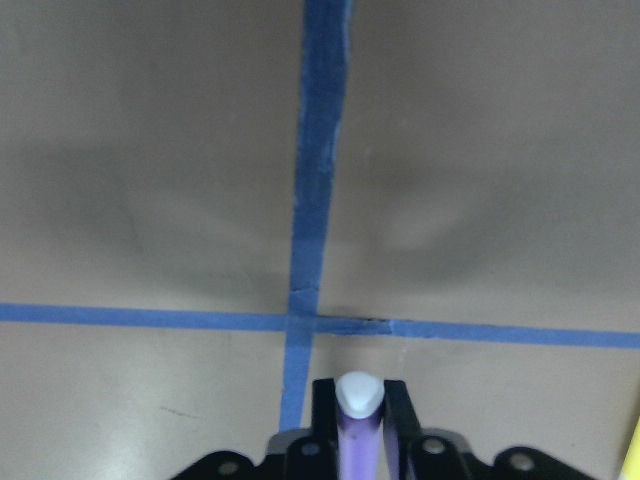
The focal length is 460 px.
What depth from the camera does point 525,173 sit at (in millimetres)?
146

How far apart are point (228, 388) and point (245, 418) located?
2.4 centimetres

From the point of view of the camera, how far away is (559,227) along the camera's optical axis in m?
0.16

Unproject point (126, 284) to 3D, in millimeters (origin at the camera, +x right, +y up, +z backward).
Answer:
(-74, -17, -173)

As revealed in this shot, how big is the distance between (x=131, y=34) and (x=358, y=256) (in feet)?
0.32

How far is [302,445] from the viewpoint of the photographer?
0.11 m

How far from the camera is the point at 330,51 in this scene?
125mm

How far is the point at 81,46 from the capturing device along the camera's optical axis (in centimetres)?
12.1

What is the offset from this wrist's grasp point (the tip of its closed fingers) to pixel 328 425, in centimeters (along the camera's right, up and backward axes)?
(-1.1, 0.7, 3.3)

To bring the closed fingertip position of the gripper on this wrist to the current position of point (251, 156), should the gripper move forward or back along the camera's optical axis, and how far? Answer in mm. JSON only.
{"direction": "back", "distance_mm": 20}

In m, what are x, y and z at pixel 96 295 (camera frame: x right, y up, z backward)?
(-0.087, -0.022, -0.177)

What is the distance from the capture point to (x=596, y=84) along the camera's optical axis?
0.13 meters

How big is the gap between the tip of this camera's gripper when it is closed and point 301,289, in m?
0.05

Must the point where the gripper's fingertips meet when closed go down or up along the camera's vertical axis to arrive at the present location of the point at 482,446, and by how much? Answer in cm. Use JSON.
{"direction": "down", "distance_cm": 4.8}

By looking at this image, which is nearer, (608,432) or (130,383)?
(130,383)

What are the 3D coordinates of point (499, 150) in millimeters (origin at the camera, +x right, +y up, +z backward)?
(53, 27, -140)

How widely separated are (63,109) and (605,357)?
8.75 inches

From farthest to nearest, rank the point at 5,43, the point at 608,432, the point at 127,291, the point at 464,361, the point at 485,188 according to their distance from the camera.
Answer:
the point at 608,432 → the point at 464,361 → the point at 127,291 → the point at 485,188 → the point at 5,43

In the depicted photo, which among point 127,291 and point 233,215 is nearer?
point 233,215

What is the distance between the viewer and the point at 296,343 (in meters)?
0.19

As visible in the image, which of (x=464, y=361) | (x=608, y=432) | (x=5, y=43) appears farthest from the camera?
(x=608, y=432)

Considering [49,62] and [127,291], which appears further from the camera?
[127,291]

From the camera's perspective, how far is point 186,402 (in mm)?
214

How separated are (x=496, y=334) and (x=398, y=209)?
0.07 metres

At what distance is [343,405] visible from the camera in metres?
0.14

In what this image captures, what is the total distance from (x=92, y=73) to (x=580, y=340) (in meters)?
0.20

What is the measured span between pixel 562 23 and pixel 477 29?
0.02 meters
